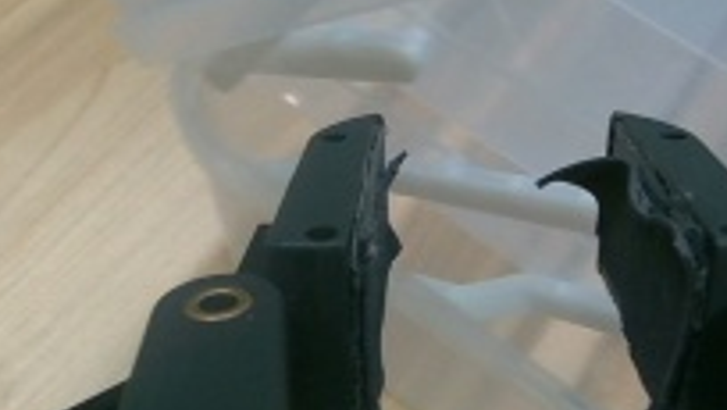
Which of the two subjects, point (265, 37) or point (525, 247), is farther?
point (525, 247)

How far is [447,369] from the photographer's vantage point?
0.824ft

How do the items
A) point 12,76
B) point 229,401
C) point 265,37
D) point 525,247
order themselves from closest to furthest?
point 229,401 < point 265,37 < point 525,247 < point 12,76

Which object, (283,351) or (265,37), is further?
(265,37)

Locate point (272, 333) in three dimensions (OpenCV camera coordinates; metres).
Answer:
(-0.008, 0.012, 0.074)

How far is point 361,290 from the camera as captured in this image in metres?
0.088

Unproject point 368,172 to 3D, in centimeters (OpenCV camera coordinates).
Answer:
(0.1, -0.4, 10.3)

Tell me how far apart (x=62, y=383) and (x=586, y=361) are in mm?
189

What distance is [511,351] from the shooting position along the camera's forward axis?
182mm

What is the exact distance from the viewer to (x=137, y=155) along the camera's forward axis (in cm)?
32.5

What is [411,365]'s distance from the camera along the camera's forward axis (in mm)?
262

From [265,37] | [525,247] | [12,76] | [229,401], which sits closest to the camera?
[229,401]

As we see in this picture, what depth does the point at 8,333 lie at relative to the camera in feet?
0.942

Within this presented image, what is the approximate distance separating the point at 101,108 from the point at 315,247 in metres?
0.276

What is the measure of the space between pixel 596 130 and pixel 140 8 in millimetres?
218

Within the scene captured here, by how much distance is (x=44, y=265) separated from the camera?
30.0cm

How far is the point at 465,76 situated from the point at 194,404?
0.300 meters

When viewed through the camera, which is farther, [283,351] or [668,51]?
[668,51]

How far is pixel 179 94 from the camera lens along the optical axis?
8.44 inches

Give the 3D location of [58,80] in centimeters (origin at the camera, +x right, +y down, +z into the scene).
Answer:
(-12.7, -5.3, 34.0)

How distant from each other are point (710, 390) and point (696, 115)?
29.4 centimetres

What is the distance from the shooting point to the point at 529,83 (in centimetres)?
35.1
